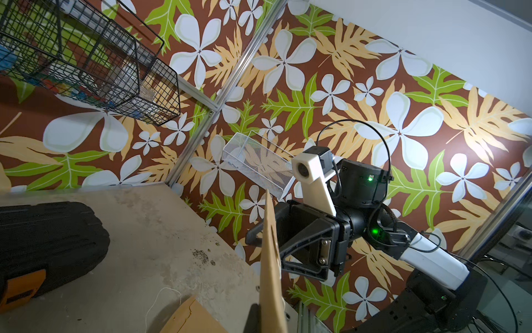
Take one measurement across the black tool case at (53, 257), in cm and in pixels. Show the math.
Physical span ≈ 13.6 cm
Edges: (52, 203), (55, 288)
Span in the image = √((55 - 52)² + (288 - 203)²) = 85 px
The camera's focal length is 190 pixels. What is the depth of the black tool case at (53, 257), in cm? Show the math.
Depth = focal length · physical span / span in the image = 190 · 13.6 / 85 = 30.4 cm
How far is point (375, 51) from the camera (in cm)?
65.9
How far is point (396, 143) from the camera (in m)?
0.631
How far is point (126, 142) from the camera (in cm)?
55.5
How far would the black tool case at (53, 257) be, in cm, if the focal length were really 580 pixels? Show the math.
Depth = focal length · physical span / span in the image = 580 · 13.6 / 85 = 92.8 cm
